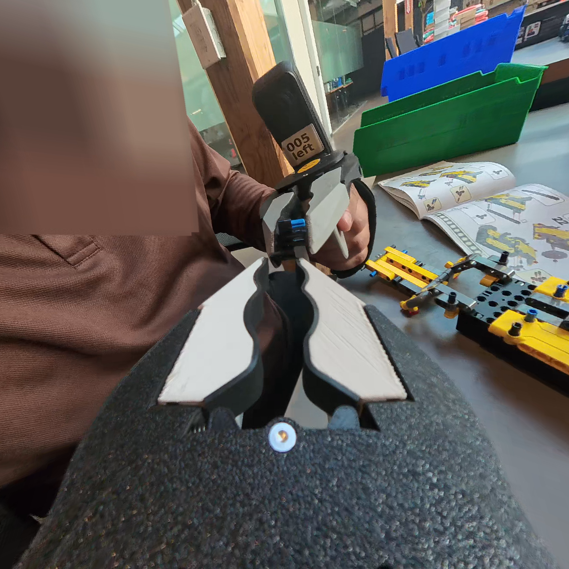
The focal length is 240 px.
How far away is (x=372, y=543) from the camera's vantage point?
0.038m

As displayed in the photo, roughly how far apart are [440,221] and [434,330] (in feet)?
0.535

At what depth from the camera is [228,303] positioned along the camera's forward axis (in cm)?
9.7

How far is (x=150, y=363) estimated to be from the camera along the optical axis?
72mm

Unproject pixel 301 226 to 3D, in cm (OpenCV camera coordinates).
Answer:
(1.0, -3.3, 13.8)

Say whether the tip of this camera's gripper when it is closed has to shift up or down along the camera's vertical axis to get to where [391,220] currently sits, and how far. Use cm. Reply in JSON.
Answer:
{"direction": "up", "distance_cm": 8.6}

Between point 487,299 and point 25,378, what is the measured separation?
1.138 feet

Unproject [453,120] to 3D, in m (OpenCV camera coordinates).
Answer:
(0.300, -0.291, 0.424)

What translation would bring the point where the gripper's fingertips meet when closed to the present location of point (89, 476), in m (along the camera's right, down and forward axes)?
(-0.039, 0.053, -0.104)

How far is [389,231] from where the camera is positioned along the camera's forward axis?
350mm

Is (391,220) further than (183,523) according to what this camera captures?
Yes

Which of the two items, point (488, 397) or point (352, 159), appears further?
point (352, 159)

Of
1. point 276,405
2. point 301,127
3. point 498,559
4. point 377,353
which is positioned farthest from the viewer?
point 276,405

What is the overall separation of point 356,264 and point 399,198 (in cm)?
22.3

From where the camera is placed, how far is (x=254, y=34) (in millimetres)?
720

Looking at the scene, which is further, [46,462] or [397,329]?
[46,462]

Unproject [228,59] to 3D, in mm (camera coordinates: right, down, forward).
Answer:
(-169, -684, 725)

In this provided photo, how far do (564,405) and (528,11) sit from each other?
21.605ft

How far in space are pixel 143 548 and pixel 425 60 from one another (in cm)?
92.4

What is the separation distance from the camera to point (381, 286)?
0.272m

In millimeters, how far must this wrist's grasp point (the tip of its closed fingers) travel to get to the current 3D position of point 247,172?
920

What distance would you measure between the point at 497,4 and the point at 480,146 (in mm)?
6806

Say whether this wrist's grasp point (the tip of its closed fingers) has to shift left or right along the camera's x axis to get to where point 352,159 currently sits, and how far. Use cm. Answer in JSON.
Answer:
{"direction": "right", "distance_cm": 5.7}

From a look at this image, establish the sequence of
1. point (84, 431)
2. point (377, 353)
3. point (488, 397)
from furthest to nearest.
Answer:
point (84, 431)
point (488, 397)
point (377, 353)

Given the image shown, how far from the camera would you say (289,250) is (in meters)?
0.138

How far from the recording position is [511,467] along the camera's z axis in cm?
13.3

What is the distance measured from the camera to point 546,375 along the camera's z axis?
156 mm
